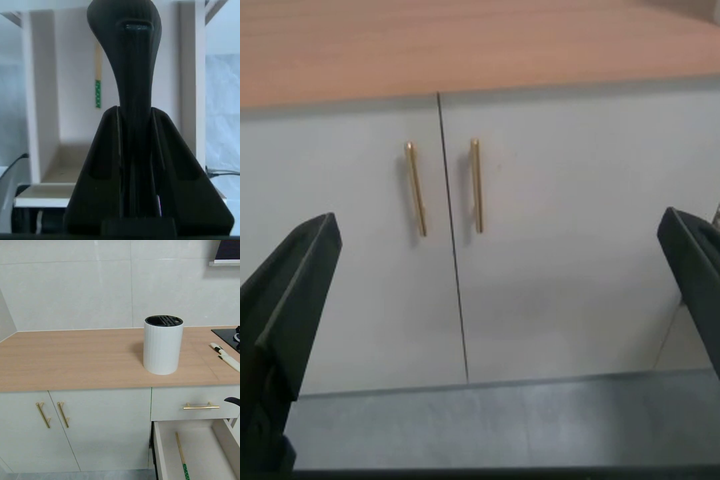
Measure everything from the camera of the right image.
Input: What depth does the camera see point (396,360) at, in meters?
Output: Close to 0.852 meters.
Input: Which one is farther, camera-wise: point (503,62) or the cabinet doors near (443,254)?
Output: I'd go with the cabinet doors near (443,254).
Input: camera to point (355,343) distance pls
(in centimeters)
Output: Somewhere near 80.0 centimeters.
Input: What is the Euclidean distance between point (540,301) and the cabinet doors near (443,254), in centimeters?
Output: Estimated: 21.3 centimeters.
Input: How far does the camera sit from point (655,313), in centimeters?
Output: 83.5 centimeters from the camera.
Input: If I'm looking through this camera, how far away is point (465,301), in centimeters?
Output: Estimated at 75.8 centimeters.
